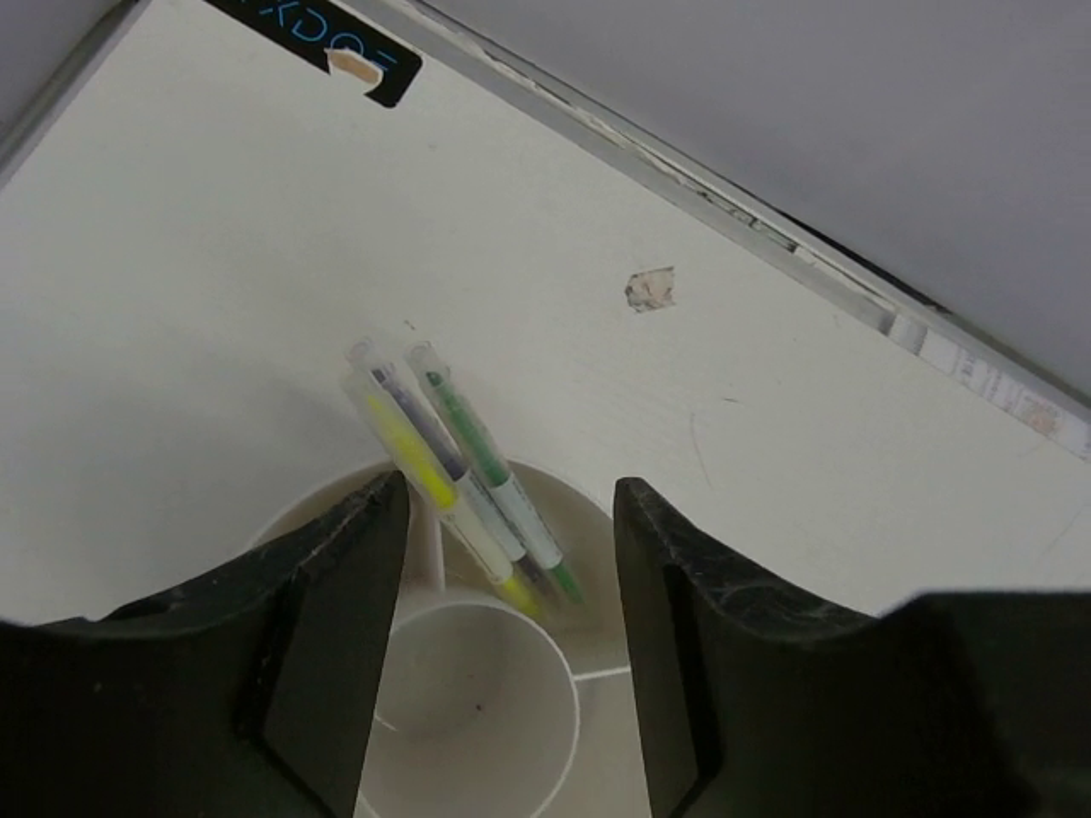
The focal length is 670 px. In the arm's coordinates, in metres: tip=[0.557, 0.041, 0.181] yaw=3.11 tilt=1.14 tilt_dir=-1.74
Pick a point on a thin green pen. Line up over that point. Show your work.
Thin green pen: at (461, 418)
Going straight down, the gripper lands at: (463, 510)
Error right in the picture ≈ -0.005 m
Error up in the picture ≈ 0.024 m
Picture right, in the arm's axes = (cos(yaw), sin(yaw)) = (cos(3.11), sin(3.11)) = (-1.000, 0.032)
Picture up, in the arm's axes = (-sin(yaw), cos(yaw)) = (-0.032, -1.000)
Move = error right · picture right + error up · picture up = -0.005 · (-1.000, 0.032) + 0.024 · (-0.032, -1.000) = (0.004, -0.024) m
Goal = tip + move = (0.557, 0.041) + (0.004, -0.024) = (0.561, 0.017) m
Length of the move = √(0.004² + (-0.024)²) = 0.024 m
Lined up already (within 0.02 m)? 0.024 ≥ 0.02, so no
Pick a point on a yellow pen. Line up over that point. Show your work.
Yellow pen: at (372, 401)
Going straight down, the gripper lands at: (463, 510)
Error right in the picture ≈ -0.030 m
Error up in the picture ≈ 0.024 m
Picture right, in the arm's axes = (cos(yaw), sin(yaw)) = (cos(3.11), sin(3.11)) = (-1.000, 0.032)
Picture up, in the arm's axes = (-sin(yaw), cos(yaw)) = (-0.032, -1.000)
Move = error right · picture right + error up · picture up = -0.030 · (-1.000, 0.032) + 0.024 · (-0.032, -1.000) = (0.029, -0.025) m
Goal = tip + move = (0.557, 0.041) + (0.029, -0.025) = (0.586, 0.016) m
Length of the move = √(0.029² + (-0.025)²) = 0.038 m
Lined up already (within 0.02 m)? 0.038 ≥ 0.02, so no
